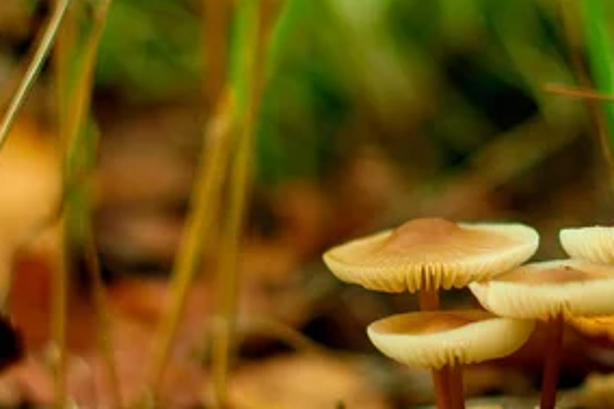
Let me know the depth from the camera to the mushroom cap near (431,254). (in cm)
~24 centimetres
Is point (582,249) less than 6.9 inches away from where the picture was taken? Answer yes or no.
no
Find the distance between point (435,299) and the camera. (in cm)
~25 centimetres
